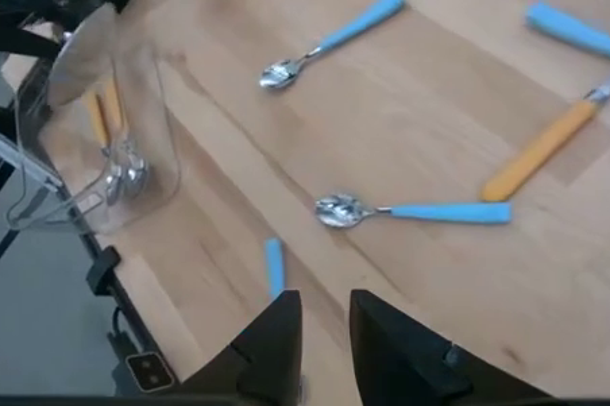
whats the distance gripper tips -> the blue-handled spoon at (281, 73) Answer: About 370 millimeters straight-line.
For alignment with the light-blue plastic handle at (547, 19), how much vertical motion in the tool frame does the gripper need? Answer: 92 millimeters up.
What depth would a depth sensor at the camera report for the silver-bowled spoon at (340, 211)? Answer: Depth: 384 millimeters.
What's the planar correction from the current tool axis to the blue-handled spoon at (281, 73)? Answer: It's 11 millimeters left and 52 millimeters up in the gripper's frame.
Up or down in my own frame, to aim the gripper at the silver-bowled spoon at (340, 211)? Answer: Move down.
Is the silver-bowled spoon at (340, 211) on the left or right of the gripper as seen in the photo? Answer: The silver-bowled spoon at (340, 211)? right.
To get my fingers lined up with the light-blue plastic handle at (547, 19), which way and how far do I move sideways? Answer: Should be 190 millimeters right.
